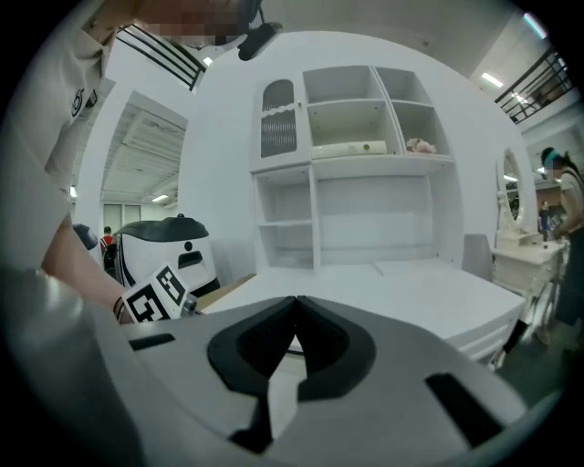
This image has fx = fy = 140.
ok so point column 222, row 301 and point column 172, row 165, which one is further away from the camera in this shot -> point column 172, row 165
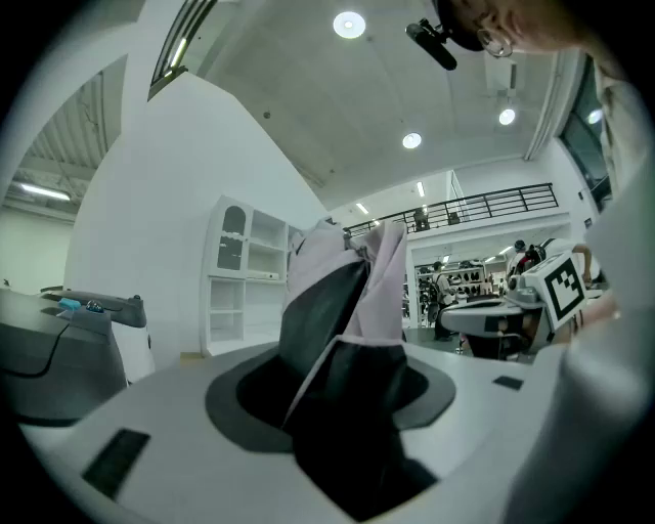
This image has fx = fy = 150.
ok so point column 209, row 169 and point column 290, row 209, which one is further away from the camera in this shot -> point column 290, row 209
